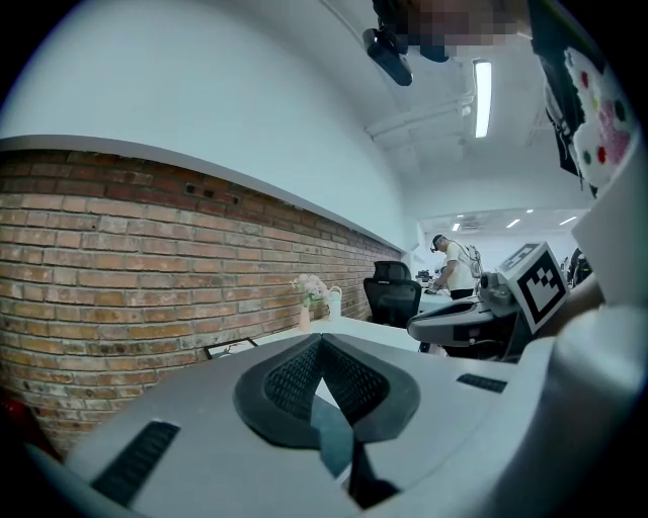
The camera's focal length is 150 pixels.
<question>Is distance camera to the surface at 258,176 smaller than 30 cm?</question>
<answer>Nope.</answer>
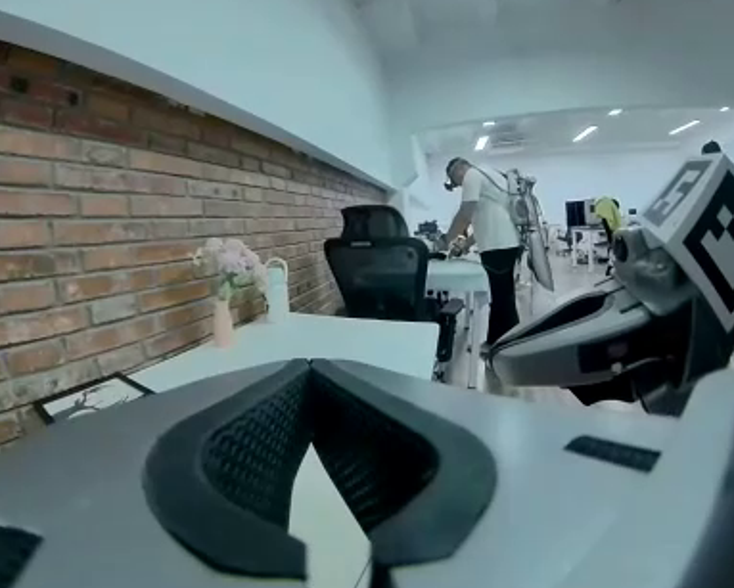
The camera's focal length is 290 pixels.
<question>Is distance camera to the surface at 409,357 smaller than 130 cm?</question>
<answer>Yep.</answer>
